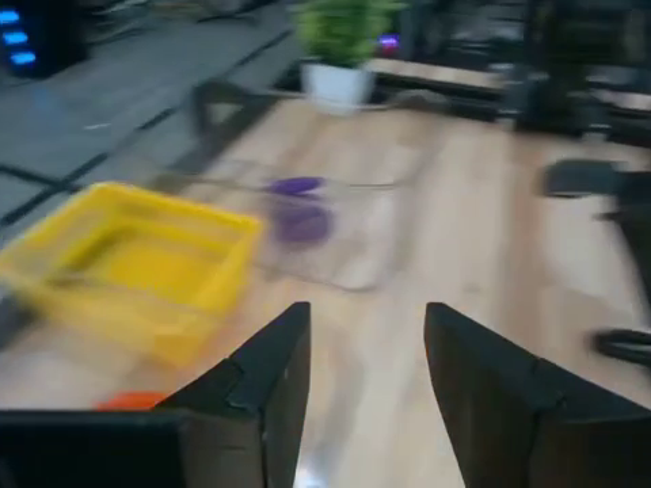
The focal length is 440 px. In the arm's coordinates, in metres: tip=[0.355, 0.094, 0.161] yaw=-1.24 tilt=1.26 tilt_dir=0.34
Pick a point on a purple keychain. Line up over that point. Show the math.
Purple keychain: pixel (299, 214)
Going straight down, the gripper lands: below the picture
Error right in the picture ≈ -0.047 m
Error up in the picture ≈ 0.276 m
Picture right, in the arm's axes = (cos(yaw), sin(yaw)) = (cos(-1.24), sin(-1.24)) = (0.325, -0.946)
Picture up, in the arm's axes = (-sin(yaw), cos(yaw)) = (0.946, 0.325)
Move = error right × picture right + error up × picture up = -0.047 × (0.325, -0.946) + 0.276 × (0.946, 0.325) = (0.246, 0.134) m
New position = tip + move = (0.355, 0.094) + (0.246, 0.134) = (0.601, 0.228) m
Distance to move = √(0.246² + 0.134²) = 0.280 m
Already lined up (within 0.02 m)? 0.280 ≥ 0.02, so no
